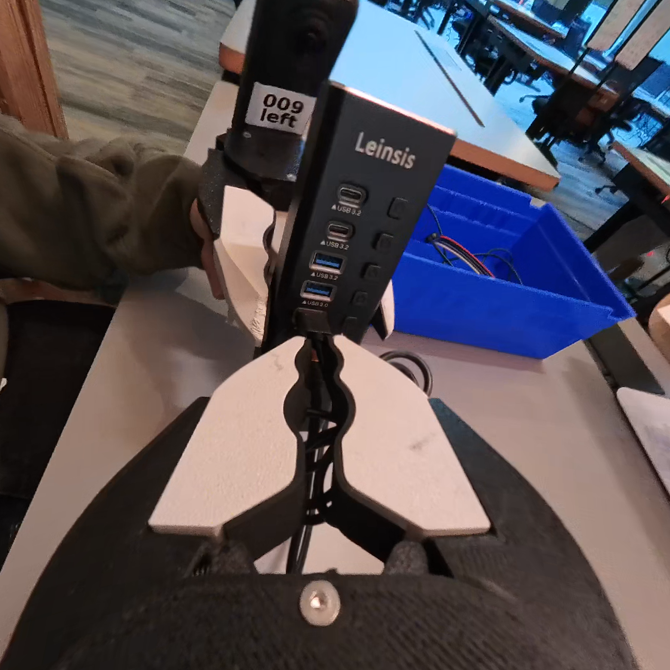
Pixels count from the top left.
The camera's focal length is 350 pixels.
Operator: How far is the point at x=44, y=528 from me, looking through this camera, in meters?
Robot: 0.178 m.
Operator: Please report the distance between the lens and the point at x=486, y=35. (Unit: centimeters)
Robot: 384.4 cm.
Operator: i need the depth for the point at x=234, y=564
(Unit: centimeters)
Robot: 5.4 cm.
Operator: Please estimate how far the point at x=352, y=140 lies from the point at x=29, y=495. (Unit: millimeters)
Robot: 274 mm.
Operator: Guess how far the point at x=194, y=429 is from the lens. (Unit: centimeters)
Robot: 8.1 cm.
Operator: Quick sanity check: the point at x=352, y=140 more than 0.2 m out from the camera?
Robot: No.
